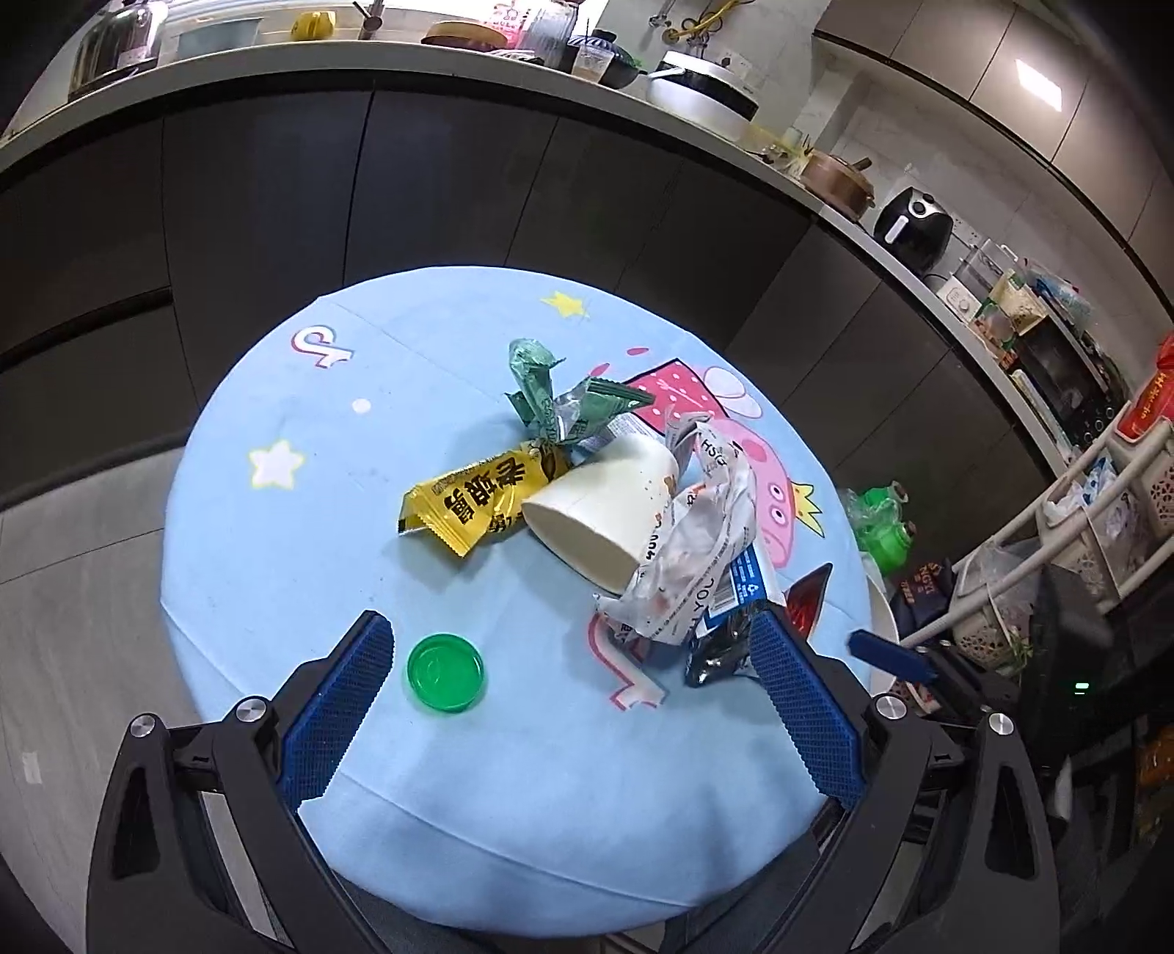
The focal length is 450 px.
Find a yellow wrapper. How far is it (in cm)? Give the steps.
Position in the image: (462, 505)
Edge pixels: (470, 465), (497, 531)
Size in pixels = sqrt((497 - 470)**2 + (531 - 465)**2) = 71 px
Actual size ~ 4.0 cm
Depth = focal length * actual size / size in pixels = 450 * 4.0 / 71 = 25.4 cm
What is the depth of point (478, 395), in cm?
32.2
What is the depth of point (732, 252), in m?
1.164
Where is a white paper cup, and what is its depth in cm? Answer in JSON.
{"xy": [596, 514], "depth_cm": 23.2}
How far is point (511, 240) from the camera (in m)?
0.815
